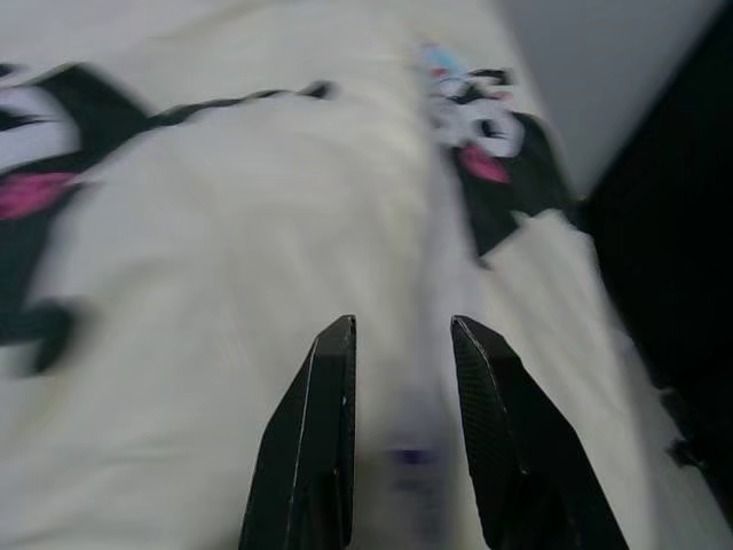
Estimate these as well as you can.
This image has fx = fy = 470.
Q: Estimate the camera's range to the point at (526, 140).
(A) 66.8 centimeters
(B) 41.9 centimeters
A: B
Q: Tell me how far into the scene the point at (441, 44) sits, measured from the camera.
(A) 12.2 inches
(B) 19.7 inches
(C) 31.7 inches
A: B
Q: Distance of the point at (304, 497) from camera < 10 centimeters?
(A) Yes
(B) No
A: A
